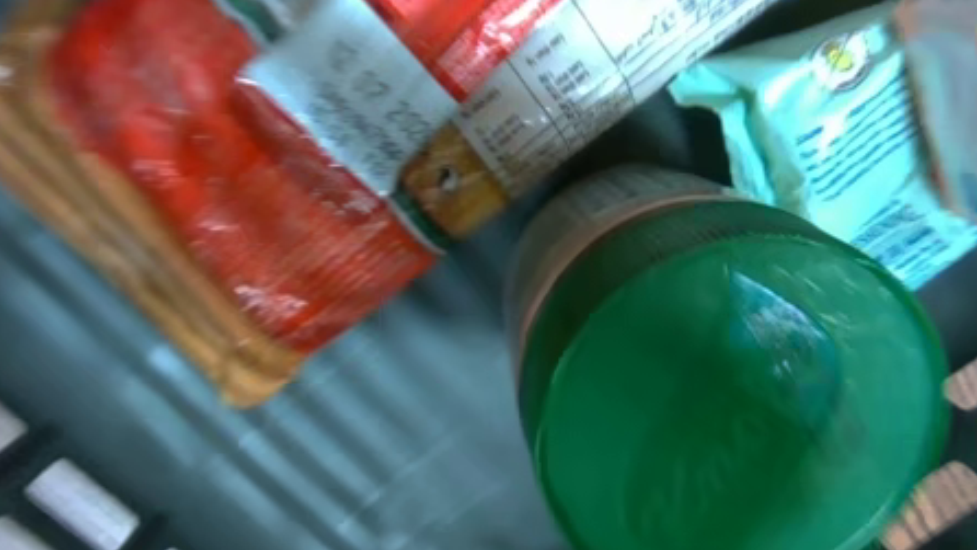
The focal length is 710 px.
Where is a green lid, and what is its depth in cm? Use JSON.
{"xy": [734, 369], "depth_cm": 10.9}
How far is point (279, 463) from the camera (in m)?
0.200
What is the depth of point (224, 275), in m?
0.147
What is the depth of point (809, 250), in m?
0.101
